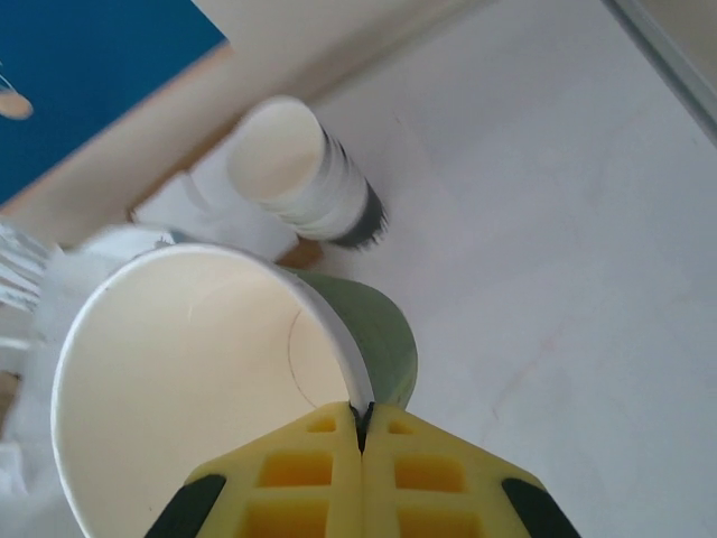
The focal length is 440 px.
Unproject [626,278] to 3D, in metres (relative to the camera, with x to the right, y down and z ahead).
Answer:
(0.243, 0.008, 0.392)

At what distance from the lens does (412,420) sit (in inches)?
3.23

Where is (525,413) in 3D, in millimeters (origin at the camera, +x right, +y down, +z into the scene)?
(155, 131, 399)

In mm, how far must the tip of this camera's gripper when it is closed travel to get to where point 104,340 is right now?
77

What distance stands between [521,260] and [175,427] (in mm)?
370

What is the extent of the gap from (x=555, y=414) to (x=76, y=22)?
0.578m

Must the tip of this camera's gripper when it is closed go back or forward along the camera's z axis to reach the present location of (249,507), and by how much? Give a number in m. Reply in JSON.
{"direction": "back", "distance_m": 0.036}

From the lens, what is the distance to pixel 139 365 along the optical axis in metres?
0.132

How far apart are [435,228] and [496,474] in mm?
422

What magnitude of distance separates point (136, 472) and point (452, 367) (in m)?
0.348

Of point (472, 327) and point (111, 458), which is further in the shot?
point (472, 327)

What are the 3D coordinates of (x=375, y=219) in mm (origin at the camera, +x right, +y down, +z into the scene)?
(20, -50, 446)

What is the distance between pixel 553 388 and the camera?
1.295ft

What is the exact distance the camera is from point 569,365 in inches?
15.51

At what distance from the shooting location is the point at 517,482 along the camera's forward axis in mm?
62

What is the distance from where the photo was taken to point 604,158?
42.3cm

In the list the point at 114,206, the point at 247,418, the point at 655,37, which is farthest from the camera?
the point at 114,206

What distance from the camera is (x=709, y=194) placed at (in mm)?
382

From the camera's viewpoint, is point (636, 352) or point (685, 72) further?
point (685, 72)

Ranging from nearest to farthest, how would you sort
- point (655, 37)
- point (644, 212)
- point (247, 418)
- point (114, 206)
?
point (247, 418), point (644, 212), point (655, 37), point (114, 206)

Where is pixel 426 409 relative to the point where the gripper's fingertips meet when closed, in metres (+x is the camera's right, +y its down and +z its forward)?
(0.068, 0.105, 0.341)

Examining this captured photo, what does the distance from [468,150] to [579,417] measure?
286 mm

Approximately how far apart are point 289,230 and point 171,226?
7.23 inches

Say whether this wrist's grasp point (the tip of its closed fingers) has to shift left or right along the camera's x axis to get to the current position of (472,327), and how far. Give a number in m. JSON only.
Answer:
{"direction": "right", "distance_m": 0.113}

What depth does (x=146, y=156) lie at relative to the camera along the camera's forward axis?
597mm

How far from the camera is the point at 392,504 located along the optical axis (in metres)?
0.058
